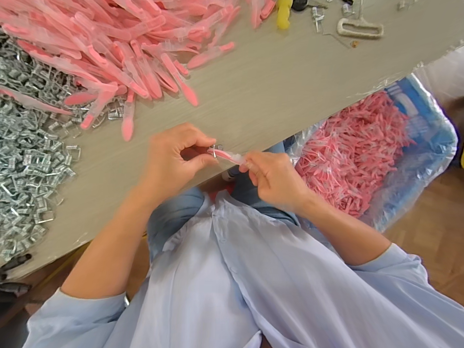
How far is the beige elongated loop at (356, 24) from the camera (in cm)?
33.0
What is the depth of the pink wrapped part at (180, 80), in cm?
29.0
